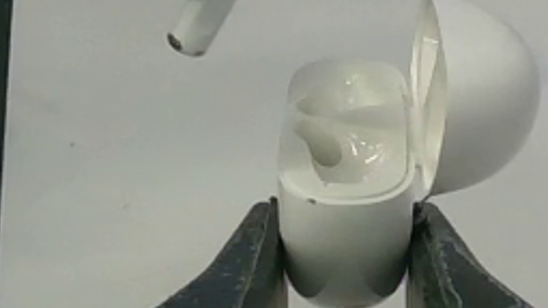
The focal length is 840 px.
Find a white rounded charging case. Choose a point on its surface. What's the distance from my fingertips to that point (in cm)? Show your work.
Where the fingertips would meet: at (350, 218), depth ~ 14.9 cm
White rounded charging case: at (372, 141), depth ~ 12.9 cm
Forward = object depth - fingertip depth = 12.9 - 14.9 = -2.0 cm
Right of the fingertips ~ 0.4 cm
Down from the fingertips ~ -1.4 cm
Distance = sqrt(forward**2 + right**2 + down**2) = sqrt((-2.0)**2 + 0.4**2 + (-1.4)**2) = 2.5 cm
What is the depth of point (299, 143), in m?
0.13
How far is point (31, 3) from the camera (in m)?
0.68
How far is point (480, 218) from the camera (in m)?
0.51
